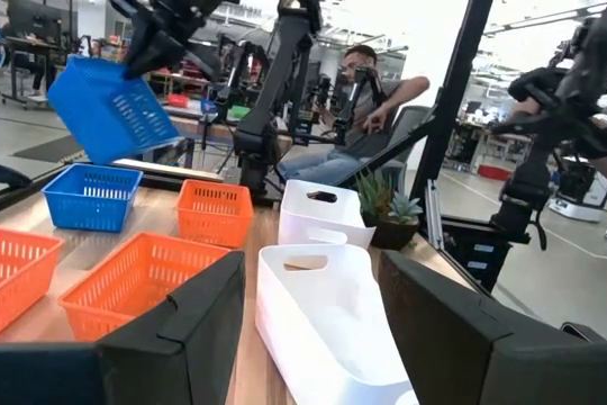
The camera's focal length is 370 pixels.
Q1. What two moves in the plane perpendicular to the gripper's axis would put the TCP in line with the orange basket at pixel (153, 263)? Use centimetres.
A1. 16.5 cm to the left, then 15.4 cm down.

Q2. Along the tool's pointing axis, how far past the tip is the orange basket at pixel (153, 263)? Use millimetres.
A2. 281 mm.

